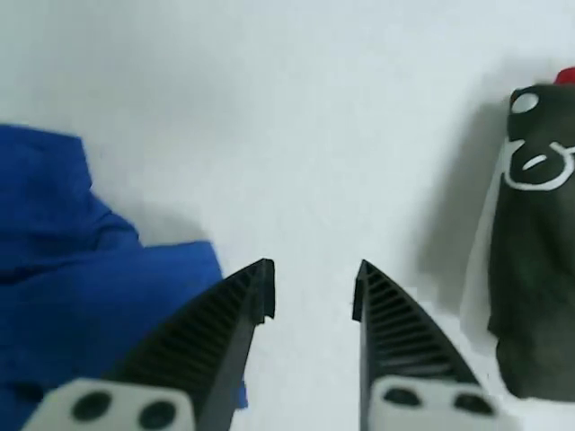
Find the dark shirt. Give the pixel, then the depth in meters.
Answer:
(530,270), 0.176 meters

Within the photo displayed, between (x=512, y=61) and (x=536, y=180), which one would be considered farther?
(x=512, y=61)

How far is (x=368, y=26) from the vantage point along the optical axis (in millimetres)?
216

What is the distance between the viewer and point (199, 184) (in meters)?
0.23

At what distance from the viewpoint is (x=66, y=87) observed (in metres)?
0.22

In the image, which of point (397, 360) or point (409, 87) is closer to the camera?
point (397, 360)

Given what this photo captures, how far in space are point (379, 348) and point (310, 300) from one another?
147 mm

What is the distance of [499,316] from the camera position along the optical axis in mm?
181

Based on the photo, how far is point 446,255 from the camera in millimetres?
232

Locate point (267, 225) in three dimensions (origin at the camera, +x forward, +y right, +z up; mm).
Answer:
(231, -17, -6)

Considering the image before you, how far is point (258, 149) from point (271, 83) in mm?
36

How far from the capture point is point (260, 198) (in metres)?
0.23

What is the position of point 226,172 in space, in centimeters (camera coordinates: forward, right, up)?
(22.7, -3.9, 2.4)

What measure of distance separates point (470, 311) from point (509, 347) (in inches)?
1.70

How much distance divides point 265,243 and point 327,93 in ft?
0.30

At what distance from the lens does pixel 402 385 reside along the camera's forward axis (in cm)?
7.8

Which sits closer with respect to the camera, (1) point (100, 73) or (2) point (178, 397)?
(2) point (178, 397)

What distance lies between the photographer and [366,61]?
8.60 inches

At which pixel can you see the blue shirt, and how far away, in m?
(82,270), 0.210 m
